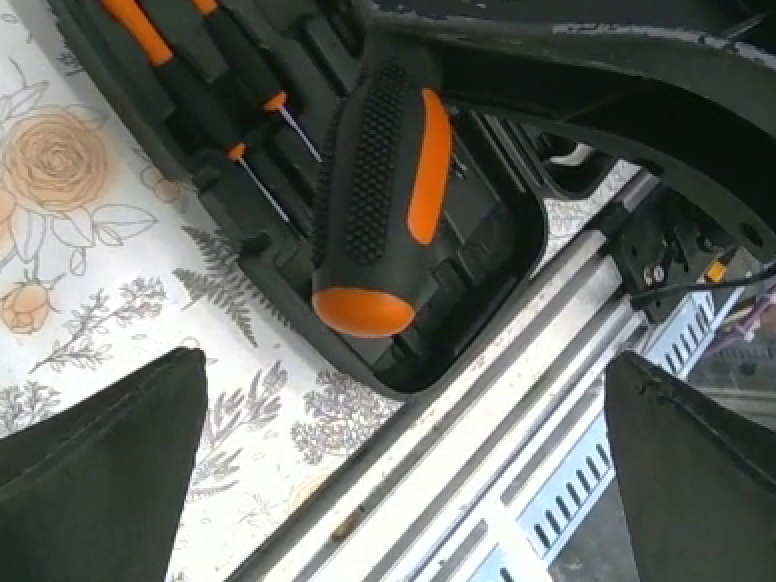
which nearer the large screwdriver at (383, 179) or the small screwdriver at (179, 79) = large screwdriver
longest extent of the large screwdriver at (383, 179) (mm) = 70
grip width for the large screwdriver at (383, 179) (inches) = 1.1
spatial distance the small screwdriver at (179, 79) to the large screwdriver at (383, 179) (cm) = 17.0
